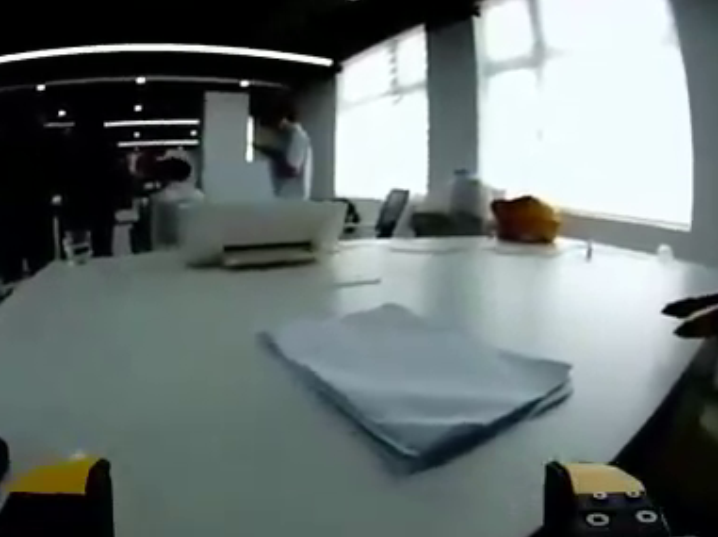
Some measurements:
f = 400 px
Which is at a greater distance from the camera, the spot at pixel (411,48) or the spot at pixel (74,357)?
the spot at pixel (411,48)
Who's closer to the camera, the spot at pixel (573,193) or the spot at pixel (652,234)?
the spot at pixel (652,234)
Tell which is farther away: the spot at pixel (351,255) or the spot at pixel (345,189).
the spot at pixel (345,189)
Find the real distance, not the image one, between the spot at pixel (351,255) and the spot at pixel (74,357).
0.82 m
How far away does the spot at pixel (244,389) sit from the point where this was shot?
0.33 m
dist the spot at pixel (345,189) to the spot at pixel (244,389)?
4.55 m
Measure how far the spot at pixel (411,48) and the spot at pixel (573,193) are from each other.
2.22 m
